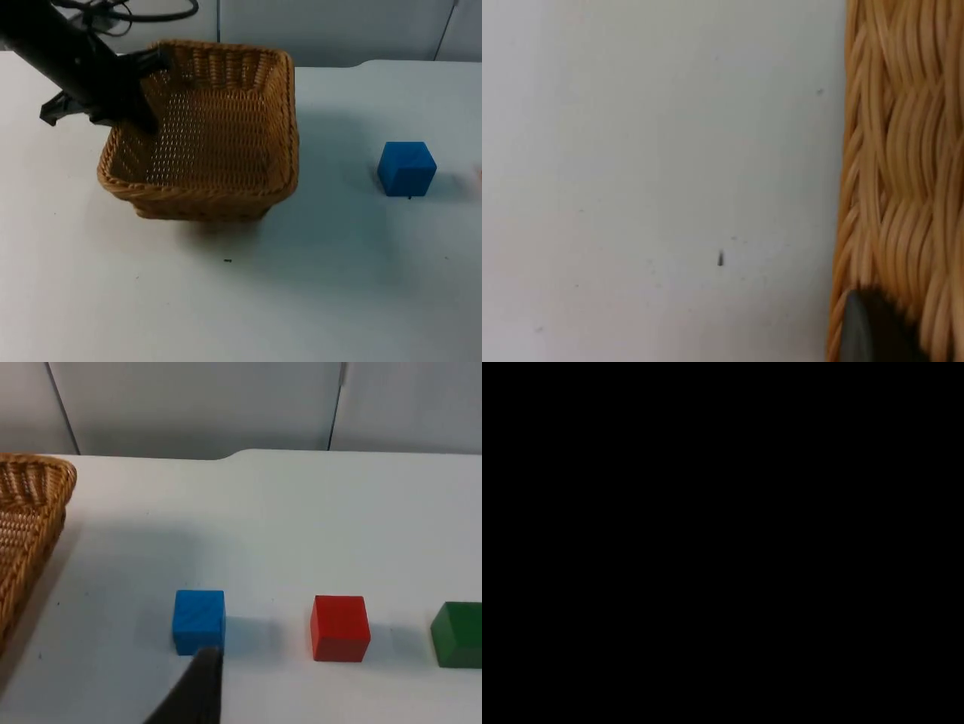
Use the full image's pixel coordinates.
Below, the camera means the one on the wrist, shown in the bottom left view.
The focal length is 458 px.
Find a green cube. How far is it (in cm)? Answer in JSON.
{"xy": [462, 633], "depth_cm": 42.2}
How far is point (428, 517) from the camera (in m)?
0.582
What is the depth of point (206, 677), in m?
0.096
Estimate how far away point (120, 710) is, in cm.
42.2
